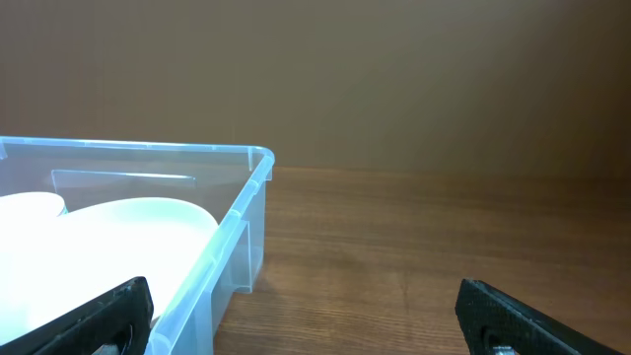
What's the approach-axis offset to the container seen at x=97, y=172 from the fingertips, in mm? Format: JSON
Answer:
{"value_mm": 279}
Please report the left/right offset of the container from the gripper. Use mm. Format: JSON Positive means left.
Answer:
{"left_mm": 264}
